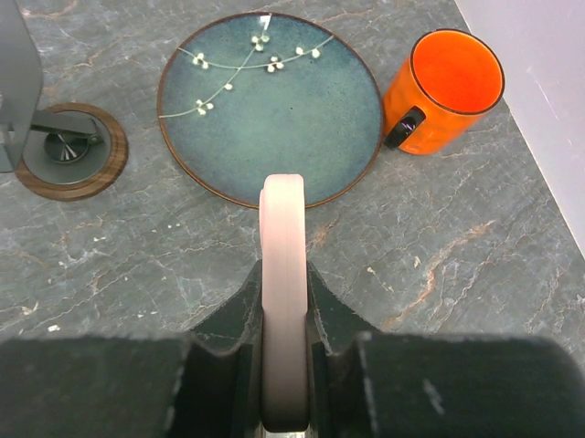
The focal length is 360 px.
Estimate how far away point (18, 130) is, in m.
0.234
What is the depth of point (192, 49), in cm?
33.8
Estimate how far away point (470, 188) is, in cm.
37.2
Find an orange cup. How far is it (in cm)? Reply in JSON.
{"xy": [448, 84], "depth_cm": 33.9}
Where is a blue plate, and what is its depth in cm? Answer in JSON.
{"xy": [265, 95], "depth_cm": 35.4}
